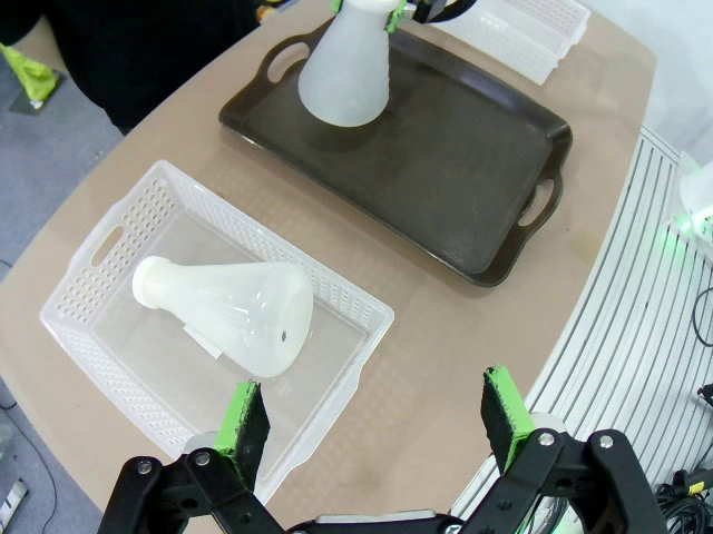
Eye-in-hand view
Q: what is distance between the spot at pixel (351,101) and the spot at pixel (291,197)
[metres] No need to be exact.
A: 0.13 m
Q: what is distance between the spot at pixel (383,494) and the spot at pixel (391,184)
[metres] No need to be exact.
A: 0.34 m
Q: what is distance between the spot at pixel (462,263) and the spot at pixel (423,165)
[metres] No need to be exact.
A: 0.13 m
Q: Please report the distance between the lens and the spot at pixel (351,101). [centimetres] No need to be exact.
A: 41 cm
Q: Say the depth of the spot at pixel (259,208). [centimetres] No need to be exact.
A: 44 cm
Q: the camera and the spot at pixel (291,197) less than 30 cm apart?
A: no
